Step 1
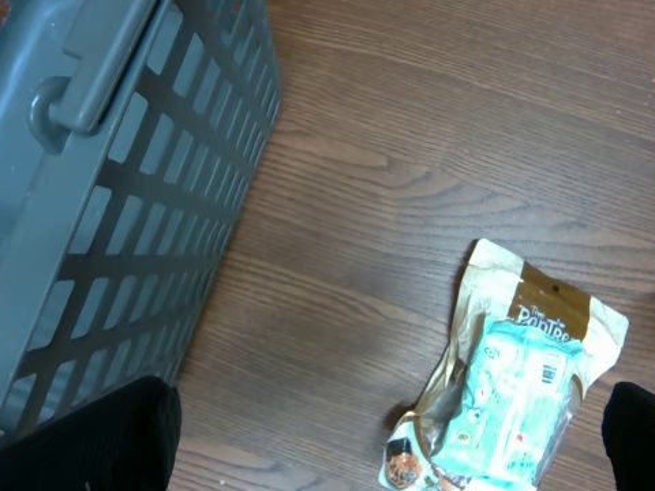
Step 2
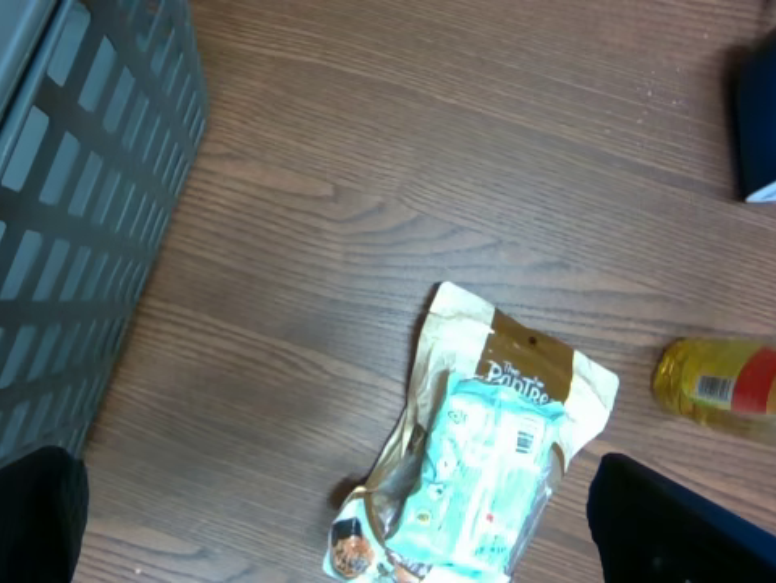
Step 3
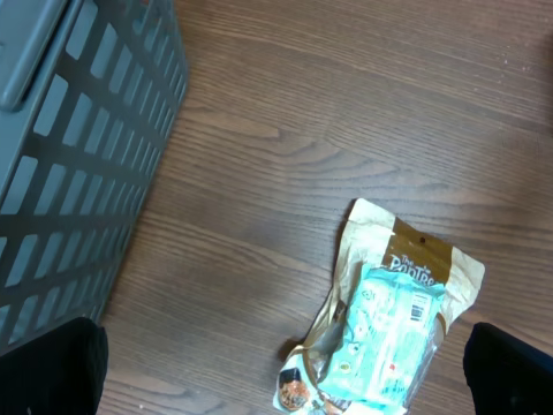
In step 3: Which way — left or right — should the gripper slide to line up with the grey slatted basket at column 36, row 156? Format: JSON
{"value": "left"}
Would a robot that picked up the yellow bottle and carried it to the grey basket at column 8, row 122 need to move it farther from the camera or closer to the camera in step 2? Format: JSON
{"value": "closer"}
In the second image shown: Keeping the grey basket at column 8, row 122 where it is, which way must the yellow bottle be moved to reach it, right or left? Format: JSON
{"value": "left"}
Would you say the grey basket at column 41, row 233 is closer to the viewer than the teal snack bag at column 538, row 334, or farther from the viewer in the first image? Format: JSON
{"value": "closer"}
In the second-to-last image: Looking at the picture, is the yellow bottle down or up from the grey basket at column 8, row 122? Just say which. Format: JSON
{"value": "down"}
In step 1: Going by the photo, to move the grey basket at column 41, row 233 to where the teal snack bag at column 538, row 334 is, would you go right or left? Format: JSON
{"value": "right"}
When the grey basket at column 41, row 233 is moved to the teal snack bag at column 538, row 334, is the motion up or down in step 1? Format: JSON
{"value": "down"}
